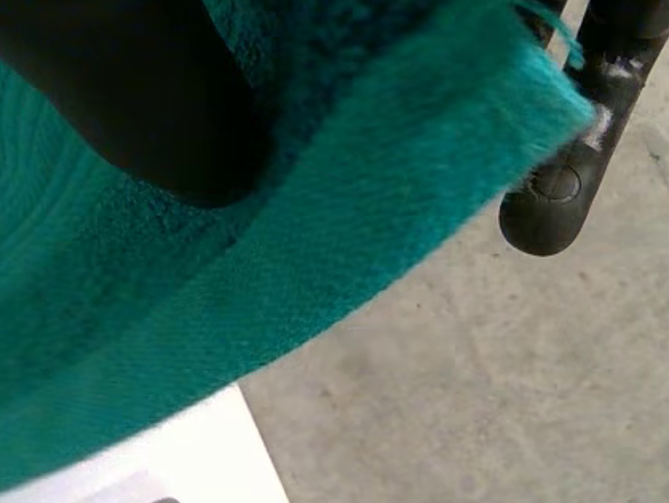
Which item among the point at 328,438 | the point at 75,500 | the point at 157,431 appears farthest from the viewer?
the point at 328,438

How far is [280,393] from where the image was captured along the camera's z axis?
31.94 inches

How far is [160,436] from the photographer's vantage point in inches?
25.60

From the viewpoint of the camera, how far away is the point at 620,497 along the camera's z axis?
2.250 feet

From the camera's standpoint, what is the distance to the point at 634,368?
671 mm

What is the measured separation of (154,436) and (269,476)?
0.209m

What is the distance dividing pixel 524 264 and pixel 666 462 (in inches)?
10.15

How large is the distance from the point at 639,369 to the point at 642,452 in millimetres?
91

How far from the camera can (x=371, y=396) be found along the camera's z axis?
772 millimetres

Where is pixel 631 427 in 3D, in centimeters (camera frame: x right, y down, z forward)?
(32.2, 19.0, 67.7)

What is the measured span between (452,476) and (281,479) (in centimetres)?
22.2

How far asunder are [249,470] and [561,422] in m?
0.368

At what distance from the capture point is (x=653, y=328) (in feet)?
2.170

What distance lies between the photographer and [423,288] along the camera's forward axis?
2.427 ft

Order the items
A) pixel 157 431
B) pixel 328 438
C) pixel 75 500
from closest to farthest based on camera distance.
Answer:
1. pixel 75 500
2. pixel 157 431
3. pixel 328 438

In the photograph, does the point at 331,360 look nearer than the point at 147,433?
No

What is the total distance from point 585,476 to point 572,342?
151 millimetres

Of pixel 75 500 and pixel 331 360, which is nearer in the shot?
pixel 75 500

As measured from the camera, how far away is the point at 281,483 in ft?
2.690

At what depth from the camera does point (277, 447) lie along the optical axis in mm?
819

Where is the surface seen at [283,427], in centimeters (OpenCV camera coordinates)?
(-6.5, 22.5, 81.4)

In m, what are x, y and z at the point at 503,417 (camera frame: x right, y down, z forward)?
(0.194, 0.190, 0.721)
